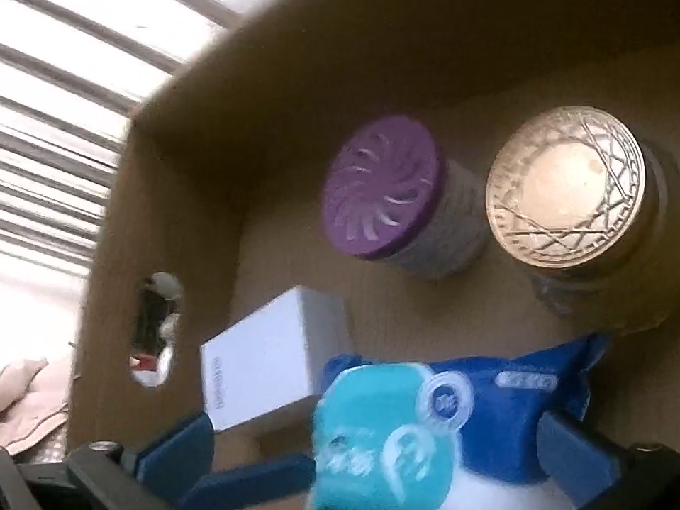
### What's the camera's distance to the white box, in cm?
28.0 cm

### how far away is the purple-lidded jar at 398,203 from the gold-lidded jar at 591,206
In cm, please.
9.2 cm

### I'd like to know the width of the purple-lidded jar at 398,203. In cm, please.
5.7 cm

### Which is farther away in this picture, the purple-lidded jar at 398,203 or the gold-lidded jar at 591,206?
the purple-lidded jar

